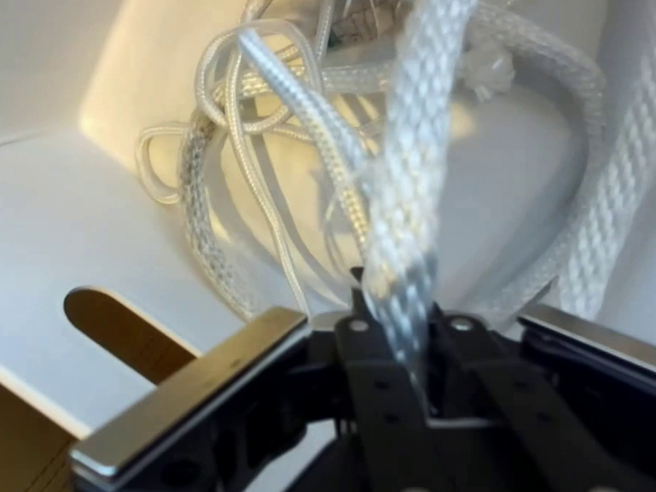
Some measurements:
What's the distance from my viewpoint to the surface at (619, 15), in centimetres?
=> I'd estimate 23.7 cm.
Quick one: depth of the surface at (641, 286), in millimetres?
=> Around 220 mm.
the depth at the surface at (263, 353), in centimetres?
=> Around 11.5 cm.
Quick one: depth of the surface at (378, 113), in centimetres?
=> That's 26.1 cm.
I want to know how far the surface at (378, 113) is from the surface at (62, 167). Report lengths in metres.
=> It comes to 0.164 m.
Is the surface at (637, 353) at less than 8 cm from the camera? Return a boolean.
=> false
